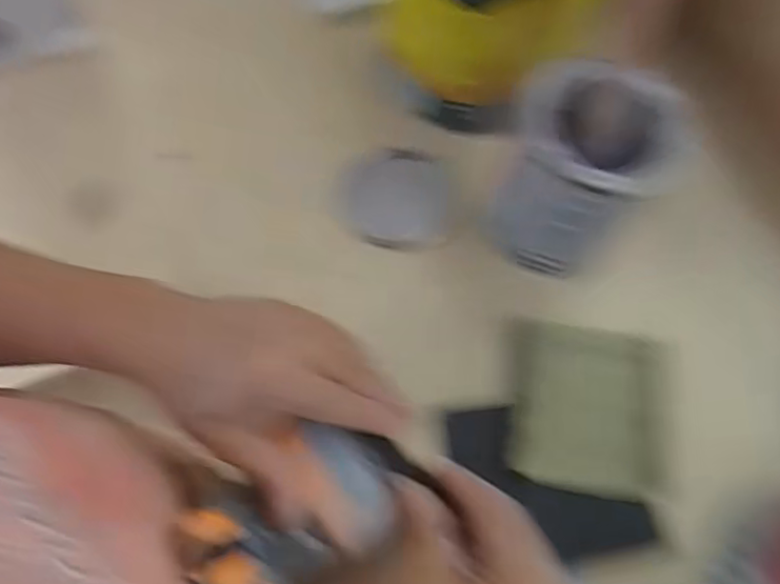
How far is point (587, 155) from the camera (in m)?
0.407
